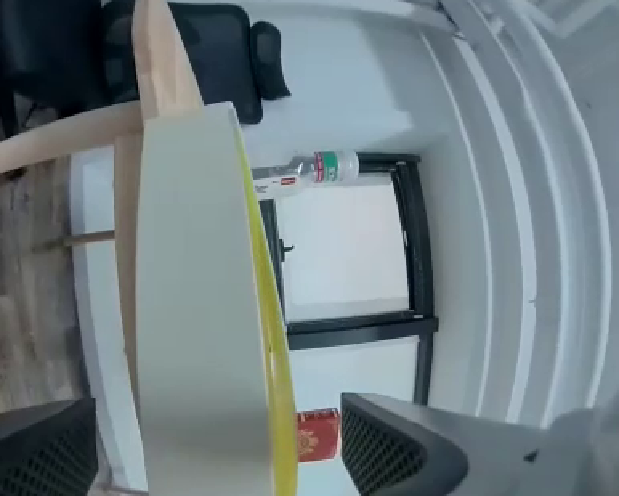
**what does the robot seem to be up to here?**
it seems to be getting ready to handle the things on the table, though it isn't clearly holding anything yet.

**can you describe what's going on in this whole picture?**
it's a sideways view of a room with a pale table that has a yellow strip along its edge, with a clear plastic bottle and a red item with a gold design by it. behind are white walls, a dark-framed window and a black chair, with a wood-look floor off to the left. parts of a dark gripper poke in at the bottom.

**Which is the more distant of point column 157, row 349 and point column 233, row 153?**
Point column 233, row 153

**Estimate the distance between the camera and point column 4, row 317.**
32.7 centimetres

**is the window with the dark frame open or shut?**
looks shut

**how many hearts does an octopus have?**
three

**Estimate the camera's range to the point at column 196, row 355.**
8.4 centimetres

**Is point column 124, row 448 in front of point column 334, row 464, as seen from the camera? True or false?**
True

